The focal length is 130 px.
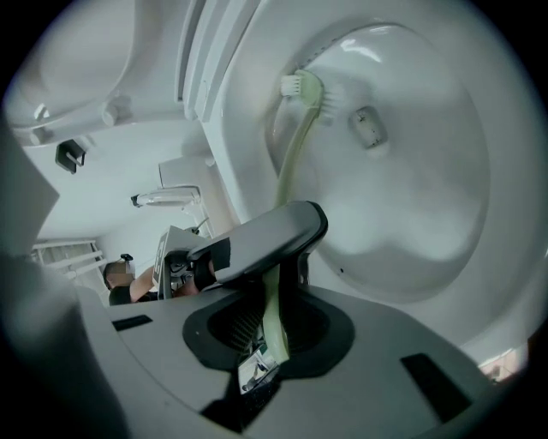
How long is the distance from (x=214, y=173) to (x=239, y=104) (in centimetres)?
81.6

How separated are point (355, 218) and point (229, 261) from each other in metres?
0.26

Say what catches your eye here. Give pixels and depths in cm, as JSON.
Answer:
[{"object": "small outlet", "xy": [367, 128], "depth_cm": 25.9}]

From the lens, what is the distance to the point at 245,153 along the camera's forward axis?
0.20 meters

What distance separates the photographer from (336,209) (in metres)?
0.26

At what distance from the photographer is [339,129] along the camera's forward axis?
256mm

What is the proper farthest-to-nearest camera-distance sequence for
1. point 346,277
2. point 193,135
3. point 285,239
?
point 193,135, point 346,277, point 285,239

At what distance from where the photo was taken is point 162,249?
109 mm

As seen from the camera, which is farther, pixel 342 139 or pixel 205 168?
pixel 205 168

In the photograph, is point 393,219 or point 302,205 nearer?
point 302,205

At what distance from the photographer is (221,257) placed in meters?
0.08

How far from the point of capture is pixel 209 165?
33.34 inches

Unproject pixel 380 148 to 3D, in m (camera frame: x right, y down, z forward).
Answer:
(0.244, -0.159, 0.224)

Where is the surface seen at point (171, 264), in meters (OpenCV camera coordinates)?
(-0.102, 0.046, 0.106)

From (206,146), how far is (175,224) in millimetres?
1923

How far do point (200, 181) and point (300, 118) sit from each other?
0.81 m

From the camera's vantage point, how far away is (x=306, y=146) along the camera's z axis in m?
0.27

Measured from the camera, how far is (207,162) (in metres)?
0.84
